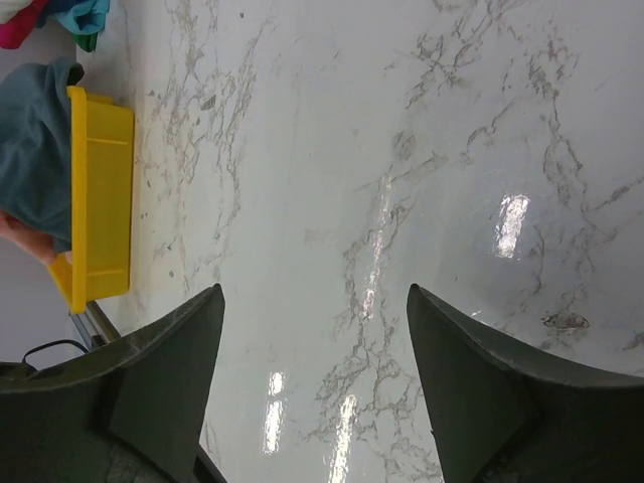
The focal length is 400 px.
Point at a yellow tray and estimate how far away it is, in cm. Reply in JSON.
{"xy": [101, 191], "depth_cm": 42.4}
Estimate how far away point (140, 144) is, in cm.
42.7
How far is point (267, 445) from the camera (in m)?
0.27
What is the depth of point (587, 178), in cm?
12.7
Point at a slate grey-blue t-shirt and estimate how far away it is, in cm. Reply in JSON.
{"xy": [35, 151], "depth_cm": 44.1}
